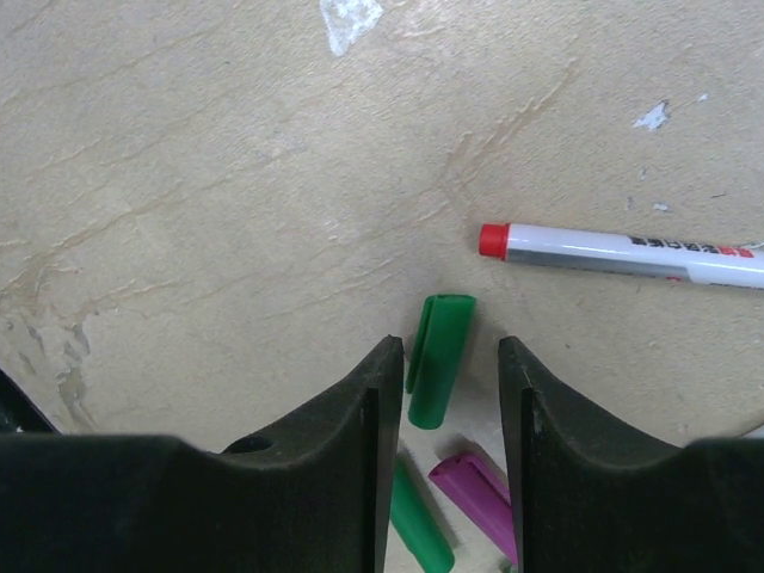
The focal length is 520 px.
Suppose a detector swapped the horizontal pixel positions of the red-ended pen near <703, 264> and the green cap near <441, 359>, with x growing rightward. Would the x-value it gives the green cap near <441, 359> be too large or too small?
too large
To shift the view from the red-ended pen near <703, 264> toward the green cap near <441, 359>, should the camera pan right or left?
left
